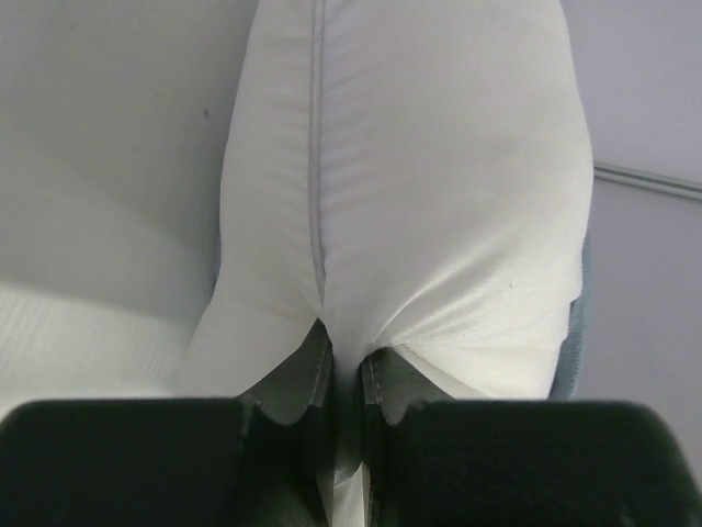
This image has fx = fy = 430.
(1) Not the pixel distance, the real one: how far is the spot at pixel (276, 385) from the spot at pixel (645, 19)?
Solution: 74.4 centimeters
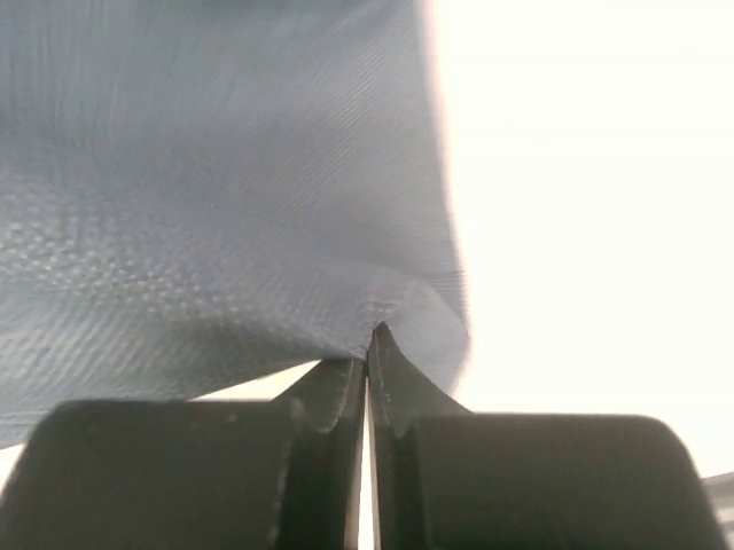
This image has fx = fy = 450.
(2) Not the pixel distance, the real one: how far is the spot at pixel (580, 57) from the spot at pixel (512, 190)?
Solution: 8.2 centimeters
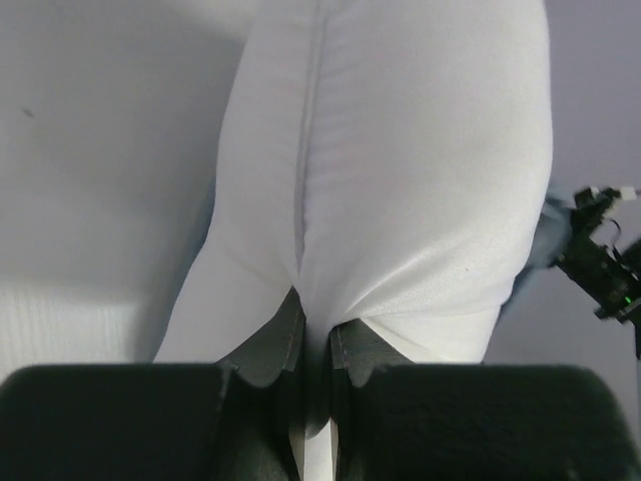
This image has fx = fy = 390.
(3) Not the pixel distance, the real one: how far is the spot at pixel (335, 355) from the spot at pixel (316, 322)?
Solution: 2.8 centimeters
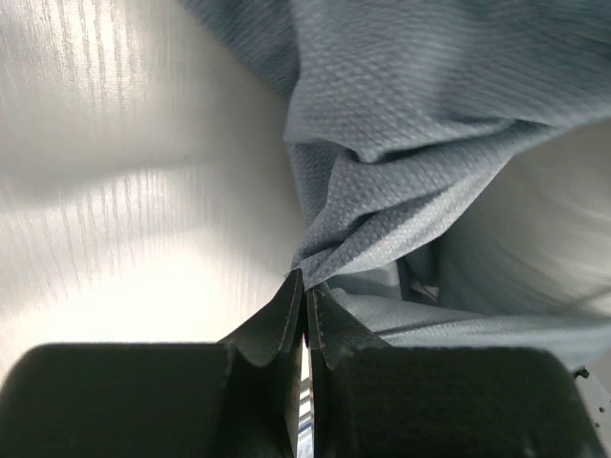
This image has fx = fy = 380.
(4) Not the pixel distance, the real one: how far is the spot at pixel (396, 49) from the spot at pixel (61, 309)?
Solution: 17.3 centimeters
